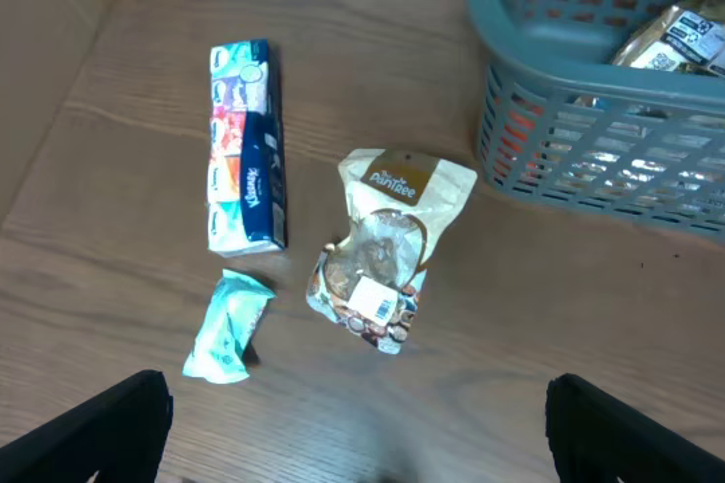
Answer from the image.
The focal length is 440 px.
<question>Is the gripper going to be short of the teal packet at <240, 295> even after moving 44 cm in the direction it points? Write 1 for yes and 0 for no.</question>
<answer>0</answer>
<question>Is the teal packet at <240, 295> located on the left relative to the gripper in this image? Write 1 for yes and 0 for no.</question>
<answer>1</answer>
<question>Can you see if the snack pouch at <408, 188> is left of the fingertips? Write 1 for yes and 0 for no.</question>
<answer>0</answer>
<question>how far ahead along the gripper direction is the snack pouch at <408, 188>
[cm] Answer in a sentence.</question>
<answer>Looking down the gripper's axis, the fingertips are behind the snack pouch at <408, 188> by 38 cm.</answer>
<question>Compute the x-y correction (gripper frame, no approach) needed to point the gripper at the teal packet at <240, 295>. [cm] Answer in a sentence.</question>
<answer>Aligning the claw with the teal packet at <240, 295> in the gripper frame takes 12 cm left and 18 cm down.</answer>
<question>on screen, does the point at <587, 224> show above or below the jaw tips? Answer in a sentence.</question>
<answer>The point at <587, 224> appears above the jaw tips in the picture.</answer>
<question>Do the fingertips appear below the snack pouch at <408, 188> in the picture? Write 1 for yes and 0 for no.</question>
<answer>1.</answer>
